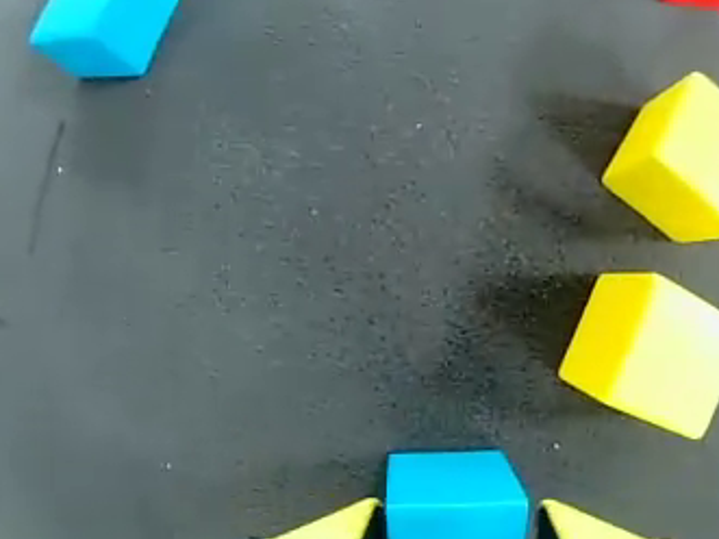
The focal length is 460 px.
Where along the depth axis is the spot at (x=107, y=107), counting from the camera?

123 mm

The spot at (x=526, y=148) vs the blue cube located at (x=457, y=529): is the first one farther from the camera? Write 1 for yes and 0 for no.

1

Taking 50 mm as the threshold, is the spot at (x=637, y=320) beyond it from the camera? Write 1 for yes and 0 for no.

1

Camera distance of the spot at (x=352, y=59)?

117 mm

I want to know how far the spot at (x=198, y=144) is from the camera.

120 mm

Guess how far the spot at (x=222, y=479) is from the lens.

116 mm

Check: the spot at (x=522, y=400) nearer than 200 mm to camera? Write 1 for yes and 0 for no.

1

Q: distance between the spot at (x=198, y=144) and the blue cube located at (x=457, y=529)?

115 mm

